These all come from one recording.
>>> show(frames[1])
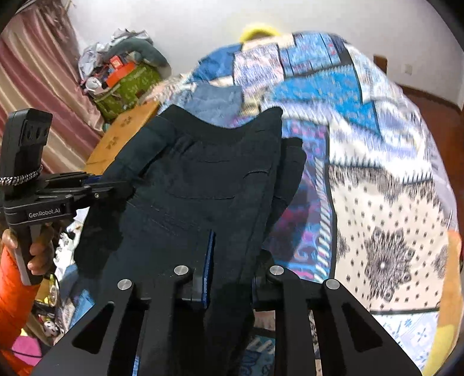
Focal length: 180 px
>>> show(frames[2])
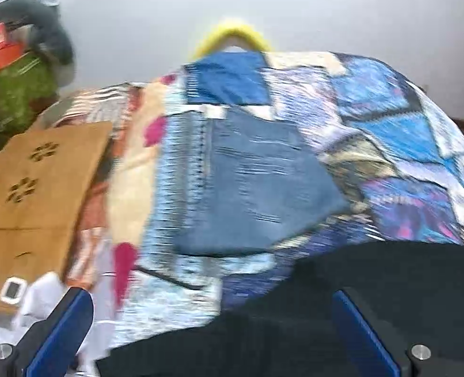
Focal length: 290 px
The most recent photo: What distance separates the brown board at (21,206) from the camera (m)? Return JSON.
{"value_m": 0.465}
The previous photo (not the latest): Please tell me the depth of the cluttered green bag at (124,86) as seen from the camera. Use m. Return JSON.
{"value_m": 1.157}
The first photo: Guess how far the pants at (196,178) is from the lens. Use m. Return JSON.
{"value_m": 0.175}
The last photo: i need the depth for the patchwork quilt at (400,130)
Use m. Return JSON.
{"value_m": 0.607}
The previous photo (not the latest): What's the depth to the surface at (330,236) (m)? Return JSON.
{"value_m": 0.177}
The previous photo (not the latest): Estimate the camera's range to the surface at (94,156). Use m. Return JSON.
{"value_m": 0.700}
